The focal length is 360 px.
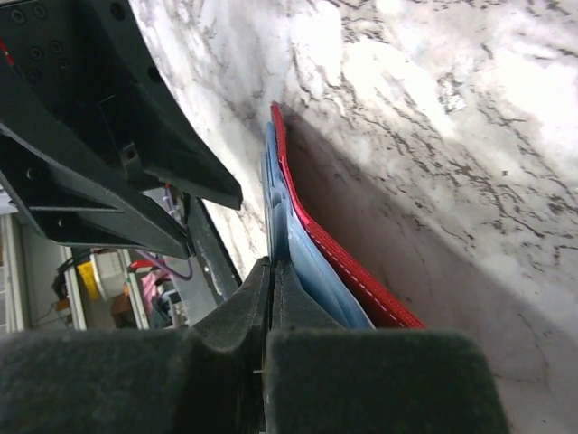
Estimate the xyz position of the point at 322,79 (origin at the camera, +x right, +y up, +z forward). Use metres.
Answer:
(0.014, 0.063, 0.157)

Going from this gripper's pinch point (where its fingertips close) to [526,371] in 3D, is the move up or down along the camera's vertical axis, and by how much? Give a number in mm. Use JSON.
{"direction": "down", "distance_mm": 27}

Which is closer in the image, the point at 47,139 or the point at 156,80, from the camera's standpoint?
the point at 47,139

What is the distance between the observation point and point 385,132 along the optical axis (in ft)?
0.436

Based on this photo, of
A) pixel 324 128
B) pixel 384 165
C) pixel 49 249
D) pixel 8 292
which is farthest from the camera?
pixel 49 249

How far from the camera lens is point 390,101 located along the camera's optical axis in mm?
127

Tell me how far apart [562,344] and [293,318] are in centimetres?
7.5

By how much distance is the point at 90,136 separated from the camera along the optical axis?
0.622 ft

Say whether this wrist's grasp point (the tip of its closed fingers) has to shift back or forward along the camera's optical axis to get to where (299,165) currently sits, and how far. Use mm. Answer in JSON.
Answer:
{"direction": "forward", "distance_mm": 47}

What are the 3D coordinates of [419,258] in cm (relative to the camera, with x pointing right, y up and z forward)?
(4.9, -1.5, 13.4)

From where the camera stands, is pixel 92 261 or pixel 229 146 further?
pixel 92 261

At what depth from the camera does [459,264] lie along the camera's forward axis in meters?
0.119

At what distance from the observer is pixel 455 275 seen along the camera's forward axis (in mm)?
122

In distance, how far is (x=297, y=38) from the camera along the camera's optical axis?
0.166 m

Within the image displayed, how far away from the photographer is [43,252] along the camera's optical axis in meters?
2.415

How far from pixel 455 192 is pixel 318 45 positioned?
8.8 centimetres

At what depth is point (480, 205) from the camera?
0.106 m

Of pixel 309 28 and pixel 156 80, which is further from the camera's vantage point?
pixel 156 80

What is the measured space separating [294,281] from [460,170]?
0.062 metres

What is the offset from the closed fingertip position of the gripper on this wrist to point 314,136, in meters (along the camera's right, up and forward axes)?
(0.017, 0.060, 0.027)

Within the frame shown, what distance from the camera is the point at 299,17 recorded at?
160 millimetres

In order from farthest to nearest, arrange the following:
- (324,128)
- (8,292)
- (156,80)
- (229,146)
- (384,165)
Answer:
(8,292), (229,146), (156,80), (324,128), (384,165)

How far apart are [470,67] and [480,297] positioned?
0.071m

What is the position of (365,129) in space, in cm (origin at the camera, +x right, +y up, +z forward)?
(2.9, 3.6, 14.2)

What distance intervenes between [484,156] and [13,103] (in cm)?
17.3

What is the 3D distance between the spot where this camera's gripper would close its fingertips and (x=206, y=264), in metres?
0.363

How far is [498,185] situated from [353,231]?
0.249ft
